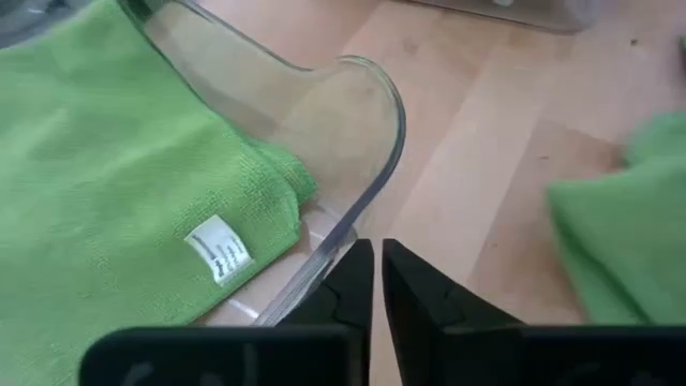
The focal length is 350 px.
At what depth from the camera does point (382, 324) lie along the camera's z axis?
167mm

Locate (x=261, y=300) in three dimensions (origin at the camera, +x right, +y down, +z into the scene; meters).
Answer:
(-0.042, 0.052, 0.173)

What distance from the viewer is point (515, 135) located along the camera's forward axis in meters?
0.21

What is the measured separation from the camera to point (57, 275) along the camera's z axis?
0.16 metres

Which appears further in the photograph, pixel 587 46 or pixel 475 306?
pixel 587 46

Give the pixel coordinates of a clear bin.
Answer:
[369,139]

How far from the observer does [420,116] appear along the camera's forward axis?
0.22 metres

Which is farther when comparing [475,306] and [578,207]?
[578,207]

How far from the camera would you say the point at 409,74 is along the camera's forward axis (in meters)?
0.23

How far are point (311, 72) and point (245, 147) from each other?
0.289 feet

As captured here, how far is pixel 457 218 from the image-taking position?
7.42 inches

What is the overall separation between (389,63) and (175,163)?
0.15 metres

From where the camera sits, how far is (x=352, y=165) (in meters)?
0.21

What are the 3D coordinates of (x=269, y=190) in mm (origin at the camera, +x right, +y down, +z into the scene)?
(-40, -3, 182)

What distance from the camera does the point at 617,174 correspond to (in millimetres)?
188

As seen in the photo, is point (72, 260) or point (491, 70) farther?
point (491, 70)

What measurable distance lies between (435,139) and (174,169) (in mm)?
149

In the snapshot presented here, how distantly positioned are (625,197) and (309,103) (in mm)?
185
